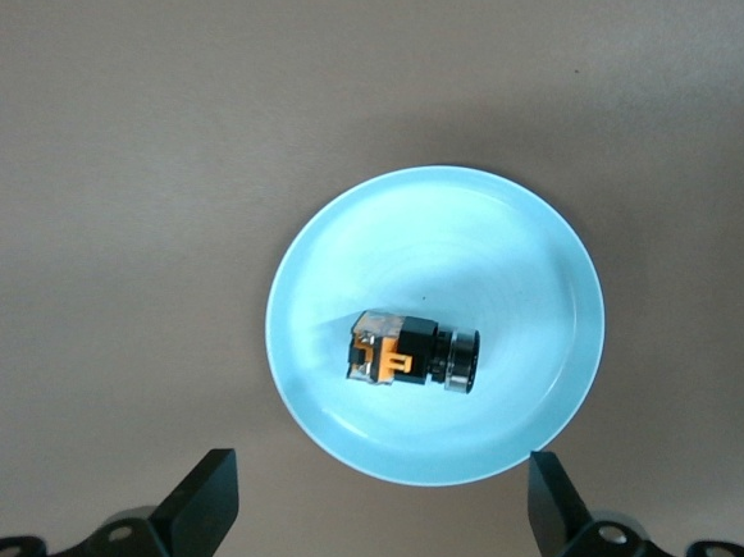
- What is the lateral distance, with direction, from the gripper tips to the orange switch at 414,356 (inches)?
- 0.4 in to the right
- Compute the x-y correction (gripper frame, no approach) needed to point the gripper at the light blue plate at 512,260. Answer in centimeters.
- 6.5 cm to the right / 6.9 cm up
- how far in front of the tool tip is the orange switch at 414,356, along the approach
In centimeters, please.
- 8.9 cm
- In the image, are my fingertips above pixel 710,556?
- yes
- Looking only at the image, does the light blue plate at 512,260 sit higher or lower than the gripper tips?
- higher
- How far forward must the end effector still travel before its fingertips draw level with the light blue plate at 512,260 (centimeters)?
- 11.8 cm
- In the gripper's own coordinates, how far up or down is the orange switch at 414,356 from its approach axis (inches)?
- 0.8 in up
